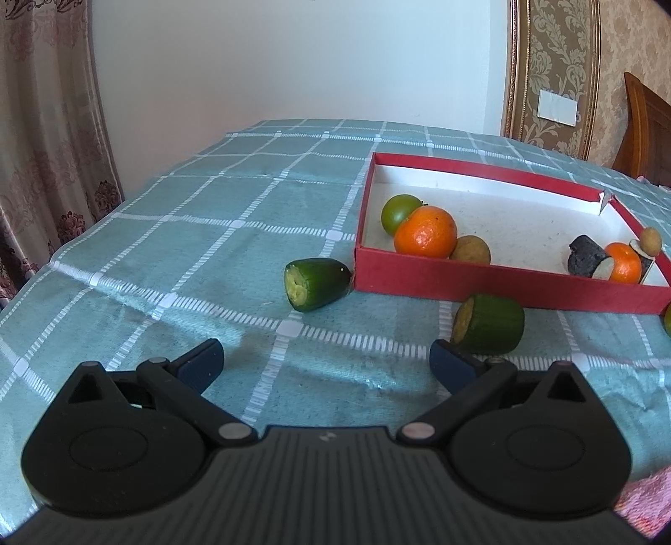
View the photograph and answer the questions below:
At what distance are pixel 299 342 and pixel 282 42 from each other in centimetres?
82.3

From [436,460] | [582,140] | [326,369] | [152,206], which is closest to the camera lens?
[436,460]

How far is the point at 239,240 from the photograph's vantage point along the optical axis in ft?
0.82

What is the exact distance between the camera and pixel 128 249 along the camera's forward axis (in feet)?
0.81

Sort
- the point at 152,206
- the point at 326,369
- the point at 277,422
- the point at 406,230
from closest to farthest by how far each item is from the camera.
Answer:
the point at 277,422 → the point at 326,369 → the point at 406,230 → the point at 152,206

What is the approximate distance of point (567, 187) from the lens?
28.7 cm

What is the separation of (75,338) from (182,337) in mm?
88

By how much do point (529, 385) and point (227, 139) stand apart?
593 millimetres

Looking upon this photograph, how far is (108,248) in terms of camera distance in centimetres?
25.2

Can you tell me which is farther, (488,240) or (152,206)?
(152,206)

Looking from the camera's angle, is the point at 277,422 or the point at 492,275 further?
the point at 492,275

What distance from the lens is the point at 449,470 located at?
47mm

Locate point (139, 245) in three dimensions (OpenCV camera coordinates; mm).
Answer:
(-175, -19, 252)

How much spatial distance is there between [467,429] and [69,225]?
1019mm

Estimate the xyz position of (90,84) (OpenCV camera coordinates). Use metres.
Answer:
(-0.725, -0.555, 0.622)

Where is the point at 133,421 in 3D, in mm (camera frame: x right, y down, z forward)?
(-45, 36, 55)

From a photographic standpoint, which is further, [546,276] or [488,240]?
[488,240]

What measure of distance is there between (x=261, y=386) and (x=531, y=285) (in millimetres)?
167

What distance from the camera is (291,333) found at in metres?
0.17

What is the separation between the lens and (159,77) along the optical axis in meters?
0.69

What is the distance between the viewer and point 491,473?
0.04m

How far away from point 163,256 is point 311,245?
0.12m

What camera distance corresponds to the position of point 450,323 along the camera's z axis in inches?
6.92
